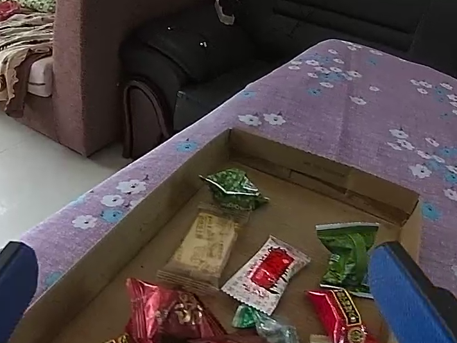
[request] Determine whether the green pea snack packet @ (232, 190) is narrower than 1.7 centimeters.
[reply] nope
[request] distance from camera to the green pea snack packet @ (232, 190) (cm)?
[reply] 30.5 centimeters
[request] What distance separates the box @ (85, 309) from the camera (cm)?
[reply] 23.7 centimeters
